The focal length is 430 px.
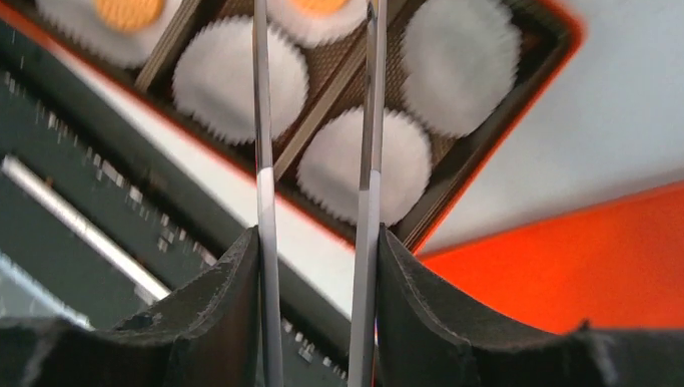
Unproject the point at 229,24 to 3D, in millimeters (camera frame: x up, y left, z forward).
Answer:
(114, 76, 287)

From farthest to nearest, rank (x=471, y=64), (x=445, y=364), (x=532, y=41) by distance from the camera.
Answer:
(x=471, y=64) → (x=532, y=41) → (x=445, y=364)

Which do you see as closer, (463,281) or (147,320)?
(147,320)

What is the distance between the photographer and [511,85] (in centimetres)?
29.5

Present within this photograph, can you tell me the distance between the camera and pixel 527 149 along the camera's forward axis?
1.100ft

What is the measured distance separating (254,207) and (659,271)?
334 millimetres

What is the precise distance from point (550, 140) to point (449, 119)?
87 mm

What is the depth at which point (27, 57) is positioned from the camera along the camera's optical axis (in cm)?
32.1

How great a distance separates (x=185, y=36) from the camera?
0.899ft

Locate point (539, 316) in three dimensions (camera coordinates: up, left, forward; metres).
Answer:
(-0.102, -0.164, 0.366)

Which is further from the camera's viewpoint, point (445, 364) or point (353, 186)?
point (353, 186)

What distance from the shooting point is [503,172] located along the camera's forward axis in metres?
0.339

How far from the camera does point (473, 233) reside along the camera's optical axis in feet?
1.147

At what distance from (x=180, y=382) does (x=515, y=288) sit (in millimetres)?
352

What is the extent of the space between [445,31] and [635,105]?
0.158 meters

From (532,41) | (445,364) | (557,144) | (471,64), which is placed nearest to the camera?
(445,364)

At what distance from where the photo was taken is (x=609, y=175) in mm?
342

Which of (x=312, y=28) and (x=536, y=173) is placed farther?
(x=536, y=173)

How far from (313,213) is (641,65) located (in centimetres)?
26.5

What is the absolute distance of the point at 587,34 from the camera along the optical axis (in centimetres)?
31.6

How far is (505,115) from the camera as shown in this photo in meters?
0.286

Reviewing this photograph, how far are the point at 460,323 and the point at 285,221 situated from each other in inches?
10.95

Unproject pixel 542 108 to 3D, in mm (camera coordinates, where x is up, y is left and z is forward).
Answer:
(64, -150, 328)
